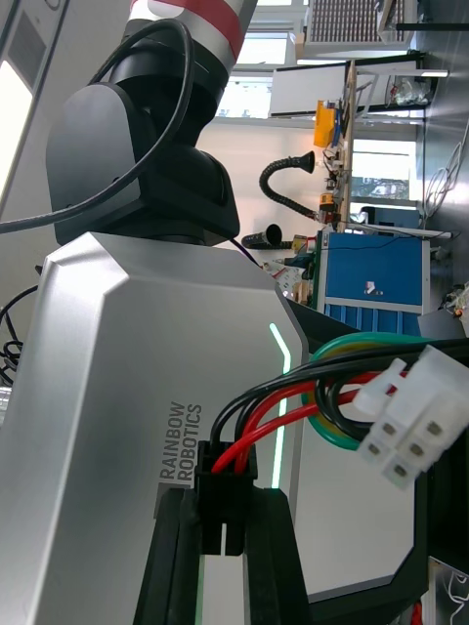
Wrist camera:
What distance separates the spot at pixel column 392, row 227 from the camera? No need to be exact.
roughly 262 cm

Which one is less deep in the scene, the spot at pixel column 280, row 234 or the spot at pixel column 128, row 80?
the spot at pixel column 128, row 80

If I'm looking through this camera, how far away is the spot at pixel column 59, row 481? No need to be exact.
roughly 18 cm

